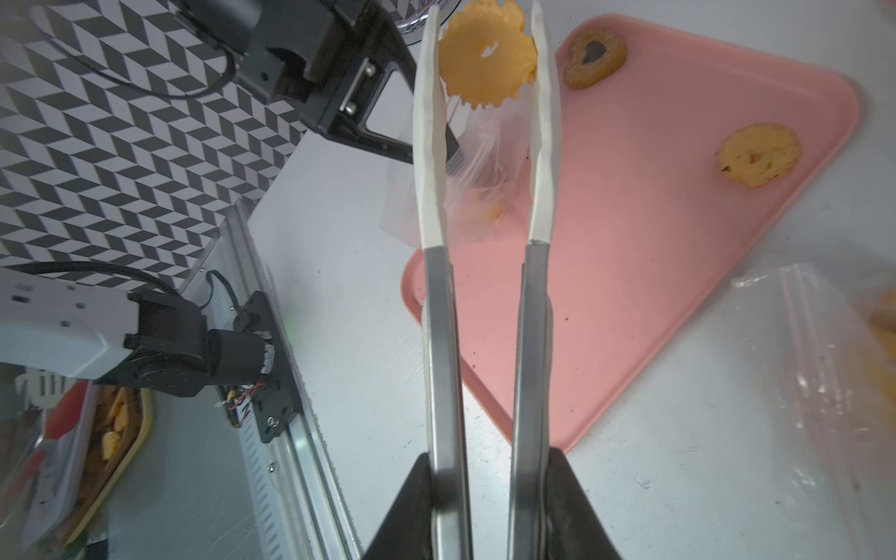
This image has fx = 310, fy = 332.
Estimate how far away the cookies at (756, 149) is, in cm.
21.2
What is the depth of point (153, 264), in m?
0.55
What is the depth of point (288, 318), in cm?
40.4
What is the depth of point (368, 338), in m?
0.34
